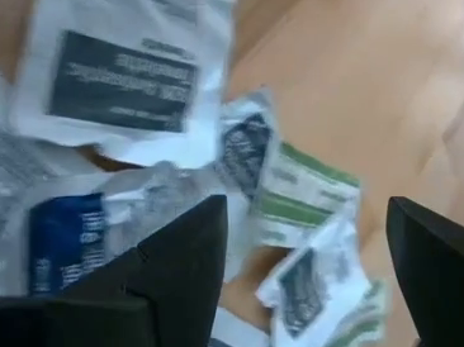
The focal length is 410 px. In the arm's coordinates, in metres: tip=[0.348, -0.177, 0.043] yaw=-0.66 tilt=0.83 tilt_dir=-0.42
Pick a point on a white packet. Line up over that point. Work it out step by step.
White packet: pixel (121, 84)
Where the gripper would land: (231, 192)
Error right in the picture ~ -0.034 m
Error up in the picture ~ 0.036 m
Picture right, in the arm's axes = (cos(yaw), sin(yaw)) = (cos(-0.66), sin(-0.66)) = (0.790, -0.613)
Picture up, in the arm's axes = (-sin(yaw), cos(yaw)) = (0.613, 0.790)
Move = error right * picture right + error up * picture up = -0.034 * (0.790, -0.613) + 0.036 * (0.613, 0.790) = (-0.005, 0.049) m
Goal = tip + move = (0.348, -0.177) + (-0.005, 0.049) = (0.343, -0.128) m
Length of the move = sqrt((-0.005)**2 + 0.049**2) = 0.049 m
Lined up already (within 0.02 m)? 0.049 >= 0.02, so no
